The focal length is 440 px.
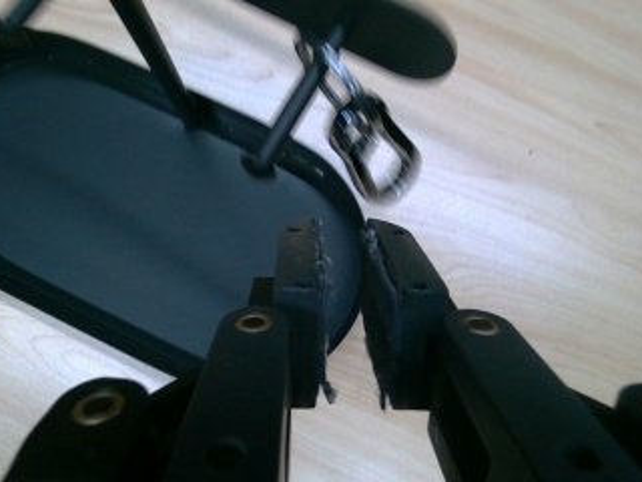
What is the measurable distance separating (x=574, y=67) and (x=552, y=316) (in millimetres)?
174

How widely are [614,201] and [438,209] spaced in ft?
0.396

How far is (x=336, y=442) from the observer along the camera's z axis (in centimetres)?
26.7

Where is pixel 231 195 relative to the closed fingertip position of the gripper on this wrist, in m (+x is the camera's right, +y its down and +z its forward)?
(-0.063, -0.036, 0.168)

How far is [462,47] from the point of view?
30.7 cm

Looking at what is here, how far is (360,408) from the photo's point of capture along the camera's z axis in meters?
0.271

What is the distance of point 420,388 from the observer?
0.262 feet

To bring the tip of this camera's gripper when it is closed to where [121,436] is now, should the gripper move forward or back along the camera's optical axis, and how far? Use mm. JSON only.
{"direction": "back", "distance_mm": 62}

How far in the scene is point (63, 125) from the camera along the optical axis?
28.1cm

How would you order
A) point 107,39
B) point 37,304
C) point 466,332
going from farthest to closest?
1. point 107,39
2. point 37,304
3. point 466,332

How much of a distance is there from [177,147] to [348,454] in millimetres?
222

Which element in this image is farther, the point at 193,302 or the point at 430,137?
the point at 430,137

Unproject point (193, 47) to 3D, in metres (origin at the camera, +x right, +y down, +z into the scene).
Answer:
(-0.088, -0.134, 0.297)

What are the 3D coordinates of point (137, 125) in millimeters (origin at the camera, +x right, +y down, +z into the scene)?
(-121, -76, 283)

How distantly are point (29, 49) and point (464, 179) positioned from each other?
0.298 metres

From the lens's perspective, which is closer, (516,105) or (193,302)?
(193,302)

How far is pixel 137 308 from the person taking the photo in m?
0.269

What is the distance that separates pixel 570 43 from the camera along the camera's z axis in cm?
31.2

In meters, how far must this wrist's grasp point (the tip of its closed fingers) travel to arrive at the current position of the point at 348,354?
0.175

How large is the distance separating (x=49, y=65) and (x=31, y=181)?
7.9cm

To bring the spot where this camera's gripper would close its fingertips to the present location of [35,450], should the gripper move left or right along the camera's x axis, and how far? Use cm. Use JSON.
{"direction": "left", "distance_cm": 3.7}

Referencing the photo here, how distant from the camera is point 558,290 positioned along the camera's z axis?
0.288m

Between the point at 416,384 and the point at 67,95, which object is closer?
the point at 416,384

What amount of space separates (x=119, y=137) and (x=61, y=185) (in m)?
0.049

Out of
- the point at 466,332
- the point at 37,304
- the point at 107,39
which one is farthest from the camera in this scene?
the point at 107,39

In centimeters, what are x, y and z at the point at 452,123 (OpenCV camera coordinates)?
(8.9, -8.0, 29.9)

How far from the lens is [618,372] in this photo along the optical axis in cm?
28.4
